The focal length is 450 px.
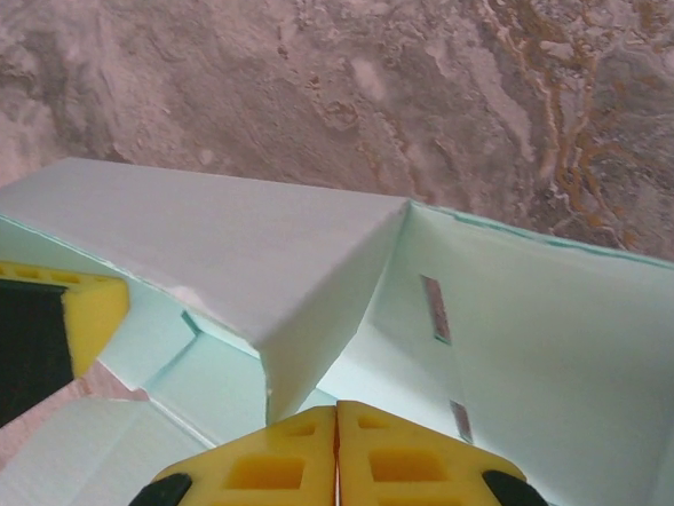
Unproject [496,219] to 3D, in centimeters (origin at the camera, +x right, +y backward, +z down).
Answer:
(7.7, -21.8, -1.6)

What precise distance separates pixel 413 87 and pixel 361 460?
220 mm

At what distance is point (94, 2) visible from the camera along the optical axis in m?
0.36

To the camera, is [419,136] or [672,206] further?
[419,136]

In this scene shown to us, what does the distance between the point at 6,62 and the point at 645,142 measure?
0.49 meters

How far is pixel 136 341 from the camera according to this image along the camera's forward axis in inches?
7.70

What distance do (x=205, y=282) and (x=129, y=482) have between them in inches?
5.63

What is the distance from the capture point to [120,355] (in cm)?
19.3

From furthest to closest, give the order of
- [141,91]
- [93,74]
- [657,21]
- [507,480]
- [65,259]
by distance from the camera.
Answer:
1. [93,74]
2. [141,91]
3. [657,21]
4. [65,259]
5. [507,480]

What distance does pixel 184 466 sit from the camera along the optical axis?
66mm

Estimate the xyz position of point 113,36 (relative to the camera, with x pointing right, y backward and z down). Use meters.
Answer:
(-0.174, -0.344, -0.169)

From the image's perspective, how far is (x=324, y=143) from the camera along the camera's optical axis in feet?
0.85

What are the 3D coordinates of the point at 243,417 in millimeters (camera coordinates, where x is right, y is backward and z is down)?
(-39, -185, 69)

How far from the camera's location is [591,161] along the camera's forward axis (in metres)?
0.21

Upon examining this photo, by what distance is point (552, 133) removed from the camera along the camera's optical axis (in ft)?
0.71

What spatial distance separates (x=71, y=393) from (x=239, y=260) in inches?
10.90

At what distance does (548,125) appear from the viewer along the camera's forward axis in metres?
0.22

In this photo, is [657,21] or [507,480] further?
[657,21]

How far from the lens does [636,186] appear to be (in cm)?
19.8

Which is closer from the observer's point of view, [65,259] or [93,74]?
[65,259]

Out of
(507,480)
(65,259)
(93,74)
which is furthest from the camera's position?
(93,74)

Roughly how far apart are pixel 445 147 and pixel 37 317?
195mm

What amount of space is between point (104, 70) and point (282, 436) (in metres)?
0.36
